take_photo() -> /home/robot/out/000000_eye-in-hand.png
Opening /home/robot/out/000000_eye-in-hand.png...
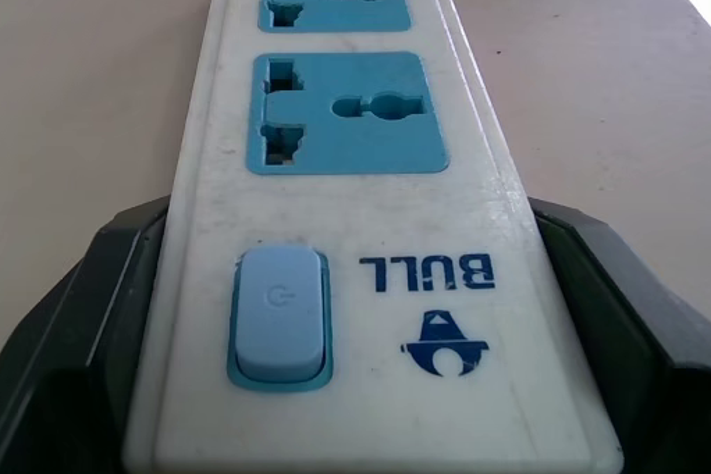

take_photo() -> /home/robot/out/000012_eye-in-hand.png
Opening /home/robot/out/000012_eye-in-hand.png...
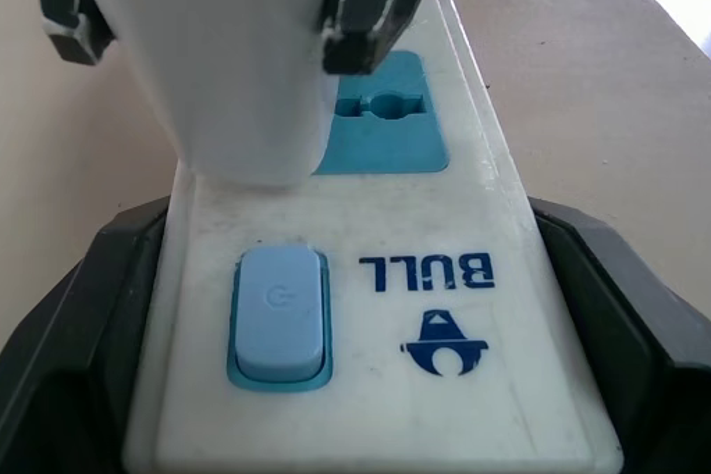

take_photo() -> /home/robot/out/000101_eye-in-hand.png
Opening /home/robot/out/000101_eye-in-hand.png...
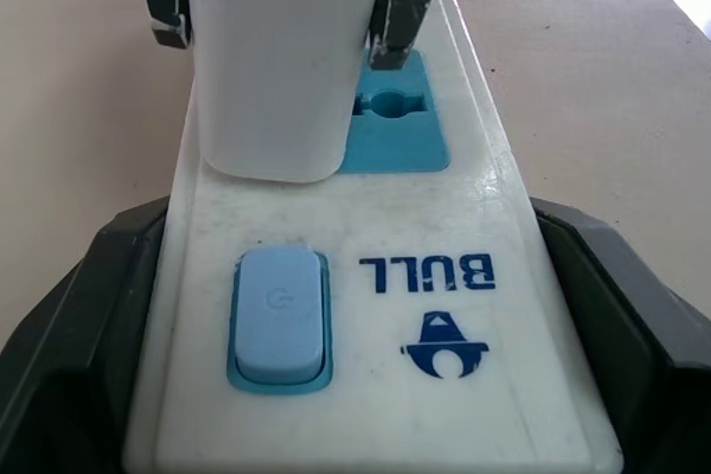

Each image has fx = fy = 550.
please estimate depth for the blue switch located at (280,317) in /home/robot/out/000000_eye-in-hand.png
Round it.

around 3 inches

